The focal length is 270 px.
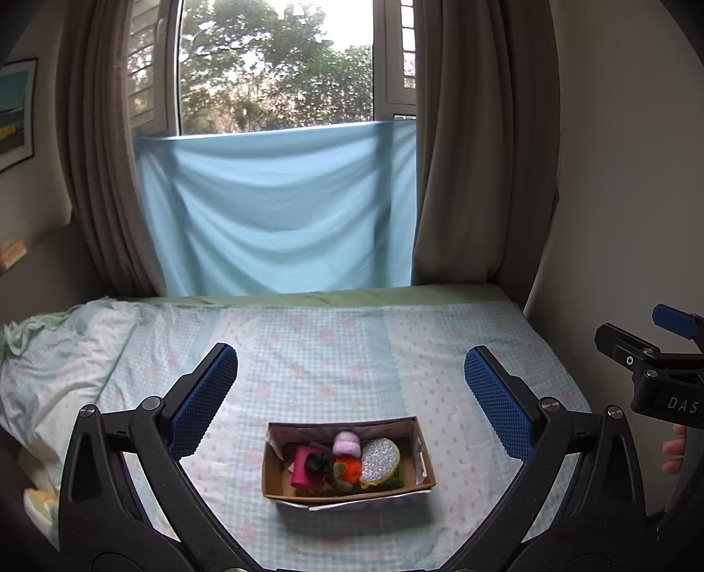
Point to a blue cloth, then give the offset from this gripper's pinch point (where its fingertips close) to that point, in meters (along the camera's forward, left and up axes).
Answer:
(277, 211), offset (0.947, 0.311, 0.278)

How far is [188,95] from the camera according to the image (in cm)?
82.9

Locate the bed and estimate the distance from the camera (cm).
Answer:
[335, 343], 80.5 cm

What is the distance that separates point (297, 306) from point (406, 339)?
0.399 metres

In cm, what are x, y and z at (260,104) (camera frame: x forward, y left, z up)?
(89.7, 37.3, 66.8)

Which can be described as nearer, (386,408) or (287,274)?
(386,408)

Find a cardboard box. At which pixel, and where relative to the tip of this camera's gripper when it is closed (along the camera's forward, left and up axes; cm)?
[423,445], offset (30.9, -13.8, -30.8)

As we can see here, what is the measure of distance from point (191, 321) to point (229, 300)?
0.582ft

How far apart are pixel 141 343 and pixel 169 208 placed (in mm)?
623

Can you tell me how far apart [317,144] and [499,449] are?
1.152m

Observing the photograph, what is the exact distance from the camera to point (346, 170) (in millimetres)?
1025

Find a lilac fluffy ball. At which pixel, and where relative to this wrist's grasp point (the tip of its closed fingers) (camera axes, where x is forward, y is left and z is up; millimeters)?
(346,442), offset (337, 12, -313)

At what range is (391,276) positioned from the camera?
1277 mm

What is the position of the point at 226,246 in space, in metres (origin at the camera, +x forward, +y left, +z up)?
(1.134, 0.575, 0.109)

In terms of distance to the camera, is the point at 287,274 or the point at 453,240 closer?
the point at 453,240

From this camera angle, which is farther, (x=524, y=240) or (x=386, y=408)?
(x=524, y=240)

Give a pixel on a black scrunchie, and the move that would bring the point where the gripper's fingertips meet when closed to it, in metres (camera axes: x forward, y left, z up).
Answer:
(319, 463), offset (0.293, 0.064, -0.337)

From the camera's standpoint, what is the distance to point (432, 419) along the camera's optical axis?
0.578 m

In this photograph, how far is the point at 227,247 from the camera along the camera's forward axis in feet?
3.723

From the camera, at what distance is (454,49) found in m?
0.615

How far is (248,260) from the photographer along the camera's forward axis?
117.7 cm

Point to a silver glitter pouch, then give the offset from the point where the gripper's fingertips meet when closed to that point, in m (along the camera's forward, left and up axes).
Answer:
[379,460], offset (0.309, -0.054, -0.342)

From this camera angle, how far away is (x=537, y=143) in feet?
2.485
